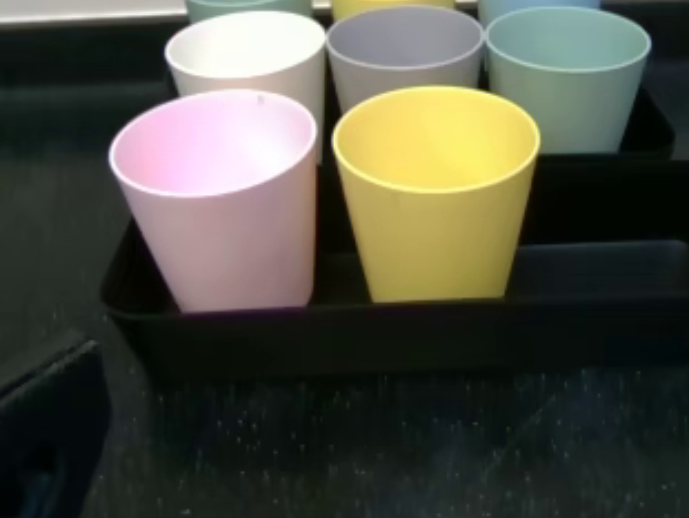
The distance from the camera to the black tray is 264 mm.
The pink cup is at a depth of 240 mm.
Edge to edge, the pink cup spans 66 mm.
